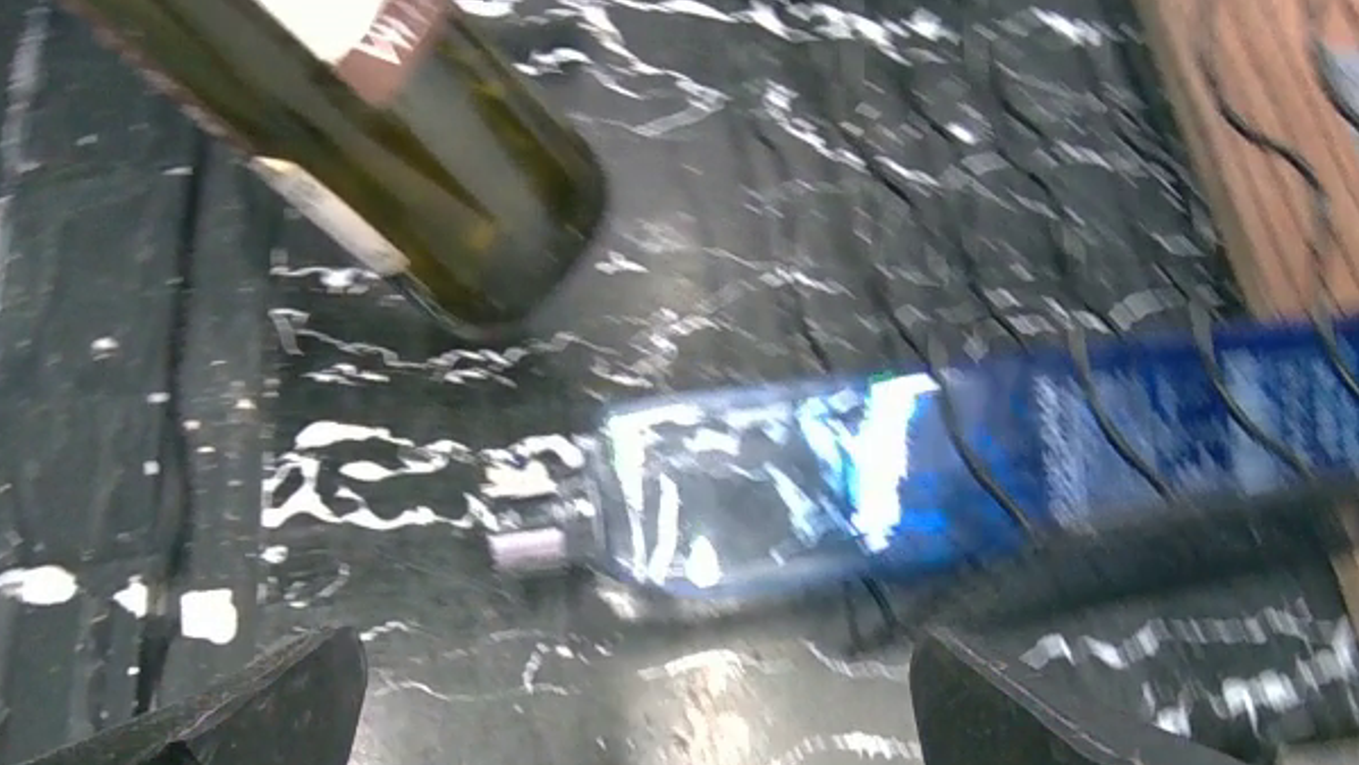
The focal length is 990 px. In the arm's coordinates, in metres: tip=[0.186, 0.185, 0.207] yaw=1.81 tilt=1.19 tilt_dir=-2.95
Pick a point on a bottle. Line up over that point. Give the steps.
Bottle: at (323, 60)
Where the gripper would land: (568, 750)
Gap right in the image ≈ -0.071 m
Gap up in the image ≈ 0.156 m
Image right, in the arm's axes = (cos(yaw), sin(yaw)) = (cos(1.81), sin(1.81)) = (-0.237, 0.972)
Image up, in the arm's axes = (-sin(yaw), cos(yaw)) = (-0.972, -0.237)
Move = gap right * image right + gap up * image up = -0.071 * (-0.237, 0.972) + 0.156 * (-0.972, -0.237) = (-0.135, -0.106) m
New position = tip + move = (0.186, 0.185) + (-0.135, -0.106) = (0.051, 0.079) m
Distance to move = sqrt((-0.135)^2 + (-0.106)^2) = 0.172 m
Lined up before the move (within 0.02 m)? 0.172 >= 0.02, so no
